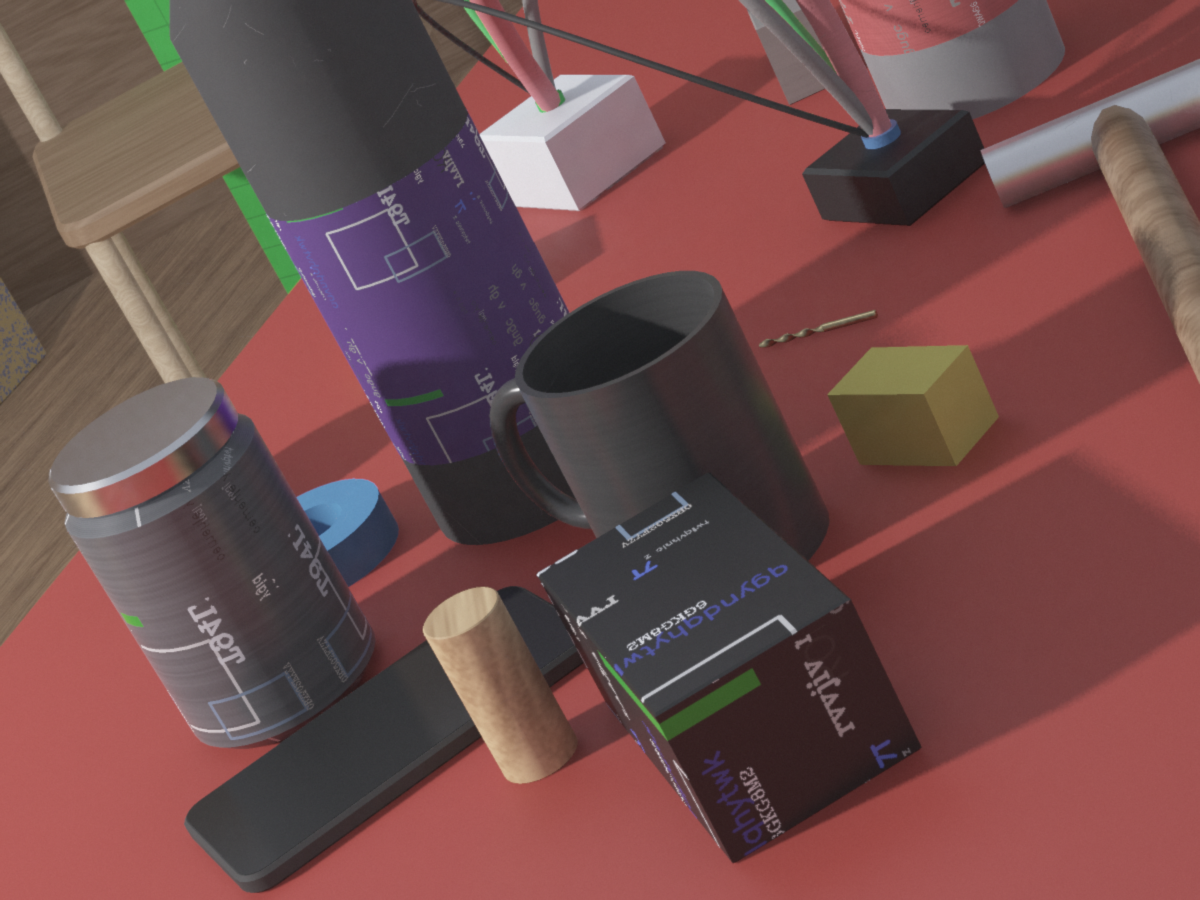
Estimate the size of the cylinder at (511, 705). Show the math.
Actual size ≈ 6.9 cm
Edges: (452, 597), (549, 774)
Size in pixels = √((549 − 452)² + (774 − 597)²) = 202 px
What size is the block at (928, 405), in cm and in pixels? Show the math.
Actual size ≈ 5.8 cm
Edges: (834, 408), (993, 404)
Size in pixels = √((993 − 834)² + (408 − 404)²) = 159 px
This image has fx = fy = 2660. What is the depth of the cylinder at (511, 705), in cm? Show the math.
Depth = focal length × actual size / size in pixels = 2660 × 6.9 / 202 = 90.9 cm
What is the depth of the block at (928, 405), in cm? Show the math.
Depth = focal length × actual size / size in pixels = 2660 × 5.8 / 159 = 97.0 cm
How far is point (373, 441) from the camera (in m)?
1.210
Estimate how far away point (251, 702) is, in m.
0.990
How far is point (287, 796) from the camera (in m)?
0.948
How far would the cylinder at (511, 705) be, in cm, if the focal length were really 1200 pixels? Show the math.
Depth = focal length × actual size / size in pixels = 1200 × 6.9 / 202 = 41.0 cm
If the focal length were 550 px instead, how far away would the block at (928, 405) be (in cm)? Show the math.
Depth = focal length × actual size / size in pixels = 550 × 5.8 / 159 = 20.1 cm
